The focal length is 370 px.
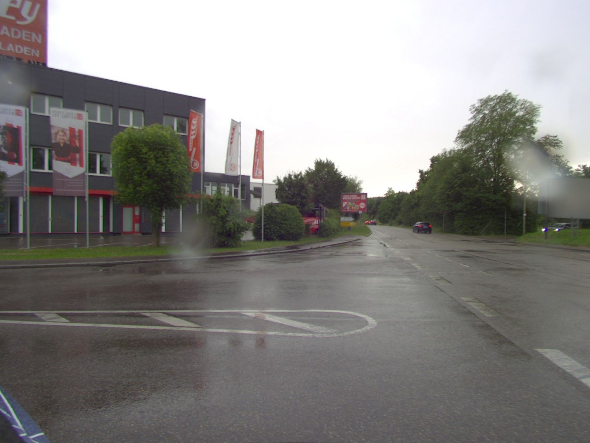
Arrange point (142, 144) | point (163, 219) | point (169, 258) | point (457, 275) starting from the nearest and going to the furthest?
point (457, 275) < point (169, 258) < point (142, 144) < point (163, 219)

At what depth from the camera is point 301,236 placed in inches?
1041

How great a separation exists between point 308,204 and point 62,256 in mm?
17524

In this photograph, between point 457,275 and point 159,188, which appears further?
point 159,188

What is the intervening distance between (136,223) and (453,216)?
36.3 metres

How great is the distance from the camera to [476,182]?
4141cm

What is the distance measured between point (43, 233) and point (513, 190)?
4705 cm

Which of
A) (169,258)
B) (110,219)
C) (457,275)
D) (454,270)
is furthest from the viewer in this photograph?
(110,219)

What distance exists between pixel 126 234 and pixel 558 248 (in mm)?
30322

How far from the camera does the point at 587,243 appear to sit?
2140cm

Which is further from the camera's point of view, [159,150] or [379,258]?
[159,150]

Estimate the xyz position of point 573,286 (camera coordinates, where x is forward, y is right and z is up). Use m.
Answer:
(7.92, 6.05, -1.37)

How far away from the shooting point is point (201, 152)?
776 inches

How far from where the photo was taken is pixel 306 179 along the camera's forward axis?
29.8 m

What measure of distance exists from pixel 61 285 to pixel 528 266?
1326 cm

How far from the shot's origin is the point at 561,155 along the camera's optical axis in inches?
1586

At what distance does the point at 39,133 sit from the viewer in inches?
1065

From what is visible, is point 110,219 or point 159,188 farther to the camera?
point 110,219

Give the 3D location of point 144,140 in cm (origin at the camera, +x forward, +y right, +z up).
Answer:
(1735, -707, 370)

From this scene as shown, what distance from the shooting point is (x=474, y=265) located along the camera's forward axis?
12222 millimetres

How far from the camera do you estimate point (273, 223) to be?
25078 mm

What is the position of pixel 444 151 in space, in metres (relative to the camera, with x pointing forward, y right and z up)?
(55.67, 22.68, 10.39)

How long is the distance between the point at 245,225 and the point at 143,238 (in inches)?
512
